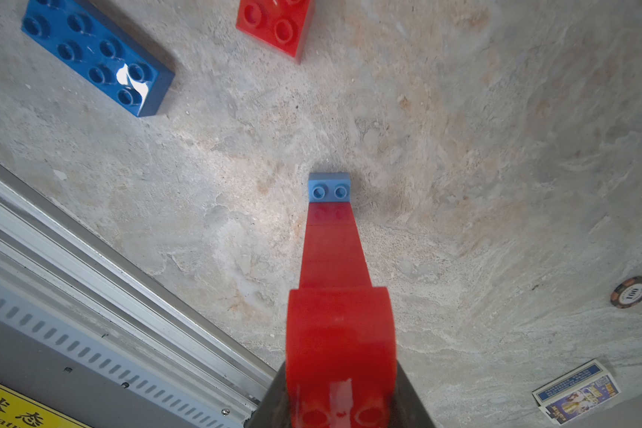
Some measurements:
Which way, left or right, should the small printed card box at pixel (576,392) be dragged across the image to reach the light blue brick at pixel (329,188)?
Left
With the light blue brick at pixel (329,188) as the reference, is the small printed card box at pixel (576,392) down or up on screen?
Down
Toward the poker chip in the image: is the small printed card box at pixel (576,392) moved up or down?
Up
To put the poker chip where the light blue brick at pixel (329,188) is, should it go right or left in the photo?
Left
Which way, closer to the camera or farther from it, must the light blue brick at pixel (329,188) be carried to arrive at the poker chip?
Farther
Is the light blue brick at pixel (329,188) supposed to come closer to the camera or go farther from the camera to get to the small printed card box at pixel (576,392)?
Farther
